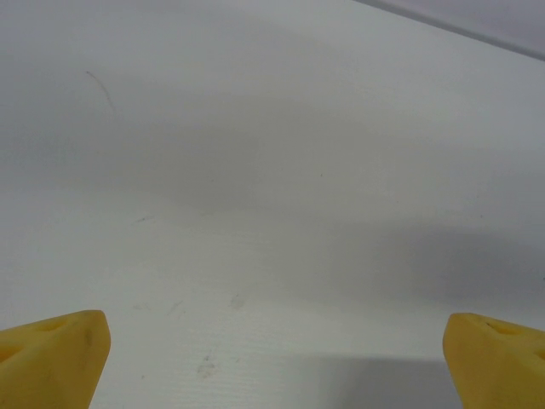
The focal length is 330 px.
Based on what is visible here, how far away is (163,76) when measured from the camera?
31.8 cm

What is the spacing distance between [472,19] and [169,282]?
543 millimetres

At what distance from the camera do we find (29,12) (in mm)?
302

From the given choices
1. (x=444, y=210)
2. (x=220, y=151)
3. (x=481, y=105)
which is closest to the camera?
(x=220, y=151)

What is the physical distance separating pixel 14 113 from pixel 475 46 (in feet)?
1.807

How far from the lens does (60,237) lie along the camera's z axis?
0.819 feet

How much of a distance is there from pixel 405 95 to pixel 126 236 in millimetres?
342

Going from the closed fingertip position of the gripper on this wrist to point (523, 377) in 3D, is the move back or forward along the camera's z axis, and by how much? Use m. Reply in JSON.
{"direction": "back", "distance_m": 0.028}

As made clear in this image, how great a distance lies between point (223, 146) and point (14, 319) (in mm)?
205

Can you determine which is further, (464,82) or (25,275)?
(464,82)

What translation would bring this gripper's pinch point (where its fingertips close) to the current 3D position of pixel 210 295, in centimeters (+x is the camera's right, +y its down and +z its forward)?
(-4.9, 3.7, 17.2)

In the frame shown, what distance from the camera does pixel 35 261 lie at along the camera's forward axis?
24.0 centimetres

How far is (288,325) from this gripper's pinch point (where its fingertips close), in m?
0.192

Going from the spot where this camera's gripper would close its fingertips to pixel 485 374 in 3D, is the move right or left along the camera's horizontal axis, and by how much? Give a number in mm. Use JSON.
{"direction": "right", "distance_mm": 48}

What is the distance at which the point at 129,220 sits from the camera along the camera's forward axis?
267 mm

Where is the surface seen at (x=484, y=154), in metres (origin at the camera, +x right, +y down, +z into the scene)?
(0.259, -0.060, 0.399)

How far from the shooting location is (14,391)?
6.3 centimetres

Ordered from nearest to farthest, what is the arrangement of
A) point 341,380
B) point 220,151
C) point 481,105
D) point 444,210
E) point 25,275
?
point 25,275 → point 341,380 → point 220,151 → point 444,210 → point 481,105

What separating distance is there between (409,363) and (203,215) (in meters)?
0.221

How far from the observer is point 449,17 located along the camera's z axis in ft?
1.550

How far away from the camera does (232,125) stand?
1.051 feet

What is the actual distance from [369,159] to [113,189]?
24.7 centimetres

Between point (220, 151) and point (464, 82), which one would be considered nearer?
point (220, 151)

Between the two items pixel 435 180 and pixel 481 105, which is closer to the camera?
pixel 435 180

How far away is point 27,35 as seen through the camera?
0.294 metres

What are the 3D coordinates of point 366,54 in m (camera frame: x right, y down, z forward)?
(0.117, -0.180, 0.400)

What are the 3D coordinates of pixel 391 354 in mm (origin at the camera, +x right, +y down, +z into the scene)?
(106, 131, 288)
